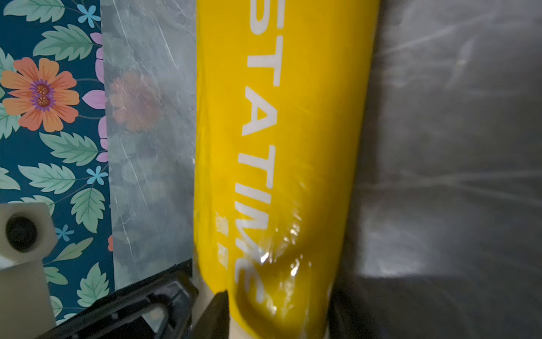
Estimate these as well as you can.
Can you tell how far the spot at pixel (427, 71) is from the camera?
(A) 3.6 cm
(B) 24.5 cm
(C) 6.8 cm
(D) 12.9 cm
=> (C) 6.8 cm
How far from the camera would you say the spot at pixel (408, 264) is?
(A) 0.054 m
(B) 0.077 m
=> (B) 0.077 m
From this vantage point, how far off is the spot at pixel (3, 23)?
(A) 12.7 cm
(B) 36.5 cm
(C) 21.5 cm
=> (B) 36.5 cm
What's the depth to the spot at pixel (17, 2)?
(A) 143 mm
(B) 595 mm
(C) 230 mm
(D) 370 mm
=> (D) 370 mm
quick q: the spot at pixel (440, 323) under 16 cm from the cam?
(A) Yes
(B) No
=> (A) Yes
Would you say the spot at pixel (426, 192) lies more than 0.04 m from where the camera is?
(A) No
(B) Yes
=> (B) Yes
